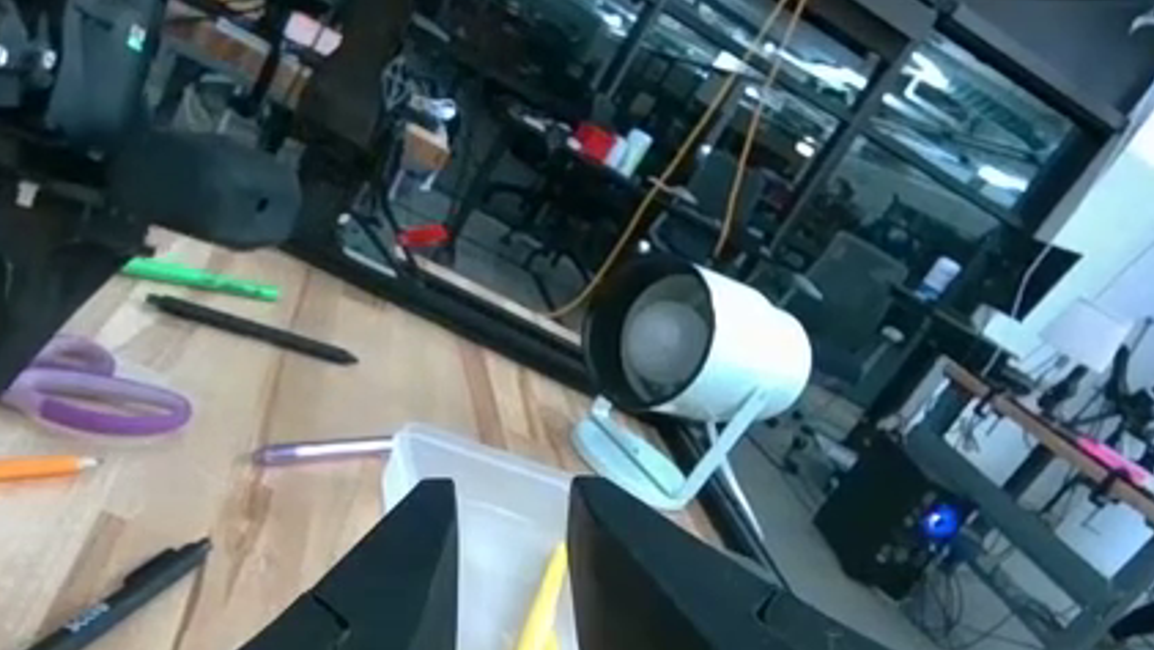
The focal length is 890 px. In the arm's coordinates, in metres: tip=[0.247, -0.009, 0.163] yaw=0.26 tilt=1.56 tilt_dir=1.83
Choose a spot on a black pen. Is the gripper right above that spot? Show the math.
Black pen: pixel (168, 566)
Going straight down, the gripper lands: below the picture
Gap right in the picture ≈ -0.049 m
Gap up in the picture ≈ 0.193 m
Picture right, in the arm's axes = (cos(yaw), sin(yaw)) = (cos(0.26), sin(0.26)) = (0.966, 0.257)
Picture up, in the arm's axes = (-sin(yaw), cos(yaw)) = (-0.257, 0.966)
Move = gap right × picture right + gap up × picture up = -0.049 × (0.966, 0.257) + 0.193 × (-0.257, 0.966) = (-0.097, 0.174) m
Target = tip + move = (0.247, -0.009) + (-0.097, 0.174) = (0.150, 0.165) m
Length of the move = √((-0.097)² + 0.174²) = 0.199 m
Lined up (within 0.02 m)? 0.199 ≥ 0.02, so no
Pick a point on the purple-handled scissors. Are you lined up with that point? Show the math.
Purple-handled scissors: pixel (72, 379)
Going straight down, the gripper lands: below the picture
Gap right in the picture ≈ -0.127 m
Gap up in the picture ≈ 0.285 m
Picture right, in the arm's axes = (cos(yaw), sin(yaw)) = (cos(0.26), sin(0.26)) = (0.966, 0.257)
Picture up, in the arm's axes = (-sin(yaw), cos(yaw)) = (-0.257, 0.966)
Move = gap right × picture right + gap up × picture up = -0.127 × (0.966, 0.257) + 0.285 × (-0.257, 0.966) = (-0.196, 0.243) m
Target = tip + move = (0.247, -0.009) + (-0.196, 0.243) = (0.051, 0.234) m
Length of the move = √((-0.196)² + 0.243²) = 0.312 m
Lined up (within 0.02 m)? 0.312 ≥ 0.02, so no
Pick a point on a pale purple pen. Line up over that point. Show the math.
Pale purple pen: pixel (272, 456)
Going straight down, the gripper lands: below the picture
Gap right in the picture ≈ -0.029 m
Gap up in the picture ≈ 0.312 m
Picture right, in the arm's axes = (cos(yaw), sin(yaw)) = (cos(0.26), sin(0.26)) = (0.966, 0.257)
Picture up, in the arm's axes = (-sin(yaw), cos(yaw)) = (-0.257, 0.966)
Move = gap right × picture right + gap up × picture up = -0.029 × (0.966, 0.257) + 0.312 × (-0.257, 0.966) = (-0.108, 0.294) m
Target = tip + move = (0.247, -0.009) + (-0.108, 0.294) = (0.139, 0.285) m
Length of the move = √((-0.108)² + 0.294²) = 0.313 m
Lined up to begin with (within 0.02 m)? 0.313 ≥ 0.02, so no
